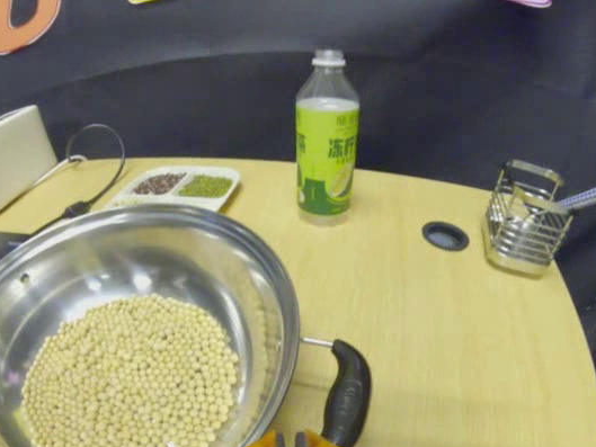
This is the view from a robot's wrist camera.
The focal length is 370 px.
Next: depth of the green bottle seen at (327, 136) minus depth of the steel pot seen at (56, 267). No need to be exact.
87 mm
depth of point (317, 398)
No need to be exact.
221 mm
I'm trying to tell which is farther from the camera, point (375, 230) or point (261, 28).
point (261, 28)
